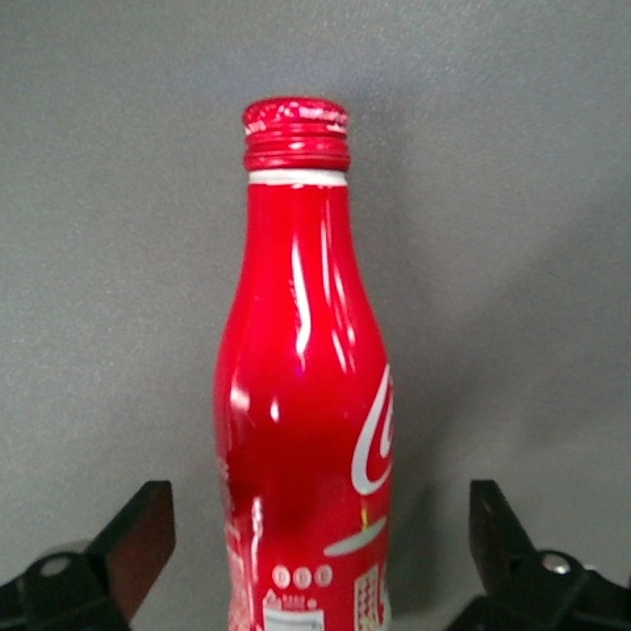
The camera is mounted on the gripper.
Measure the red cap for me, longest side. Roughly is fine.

3 cm

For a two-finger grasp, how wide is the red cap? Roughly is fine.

2 cm

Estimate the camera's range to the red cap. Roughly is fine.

12 cm

